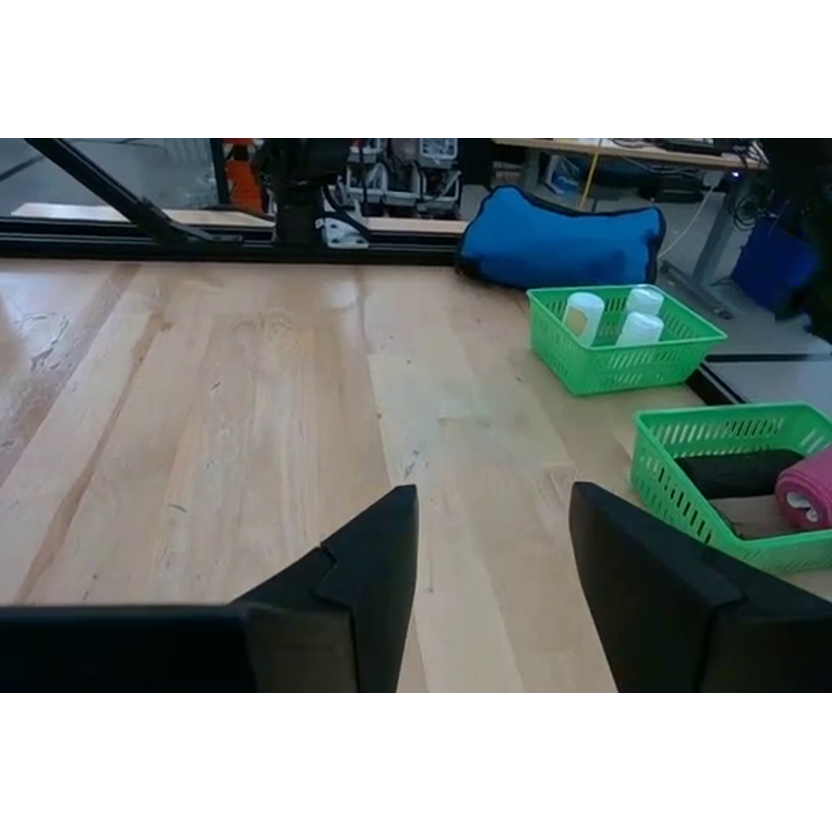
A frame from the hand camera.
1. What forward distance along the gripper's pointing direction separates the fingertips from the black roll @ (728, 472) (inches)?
8.1 in
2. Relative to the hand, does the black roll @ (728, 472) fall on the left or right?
right
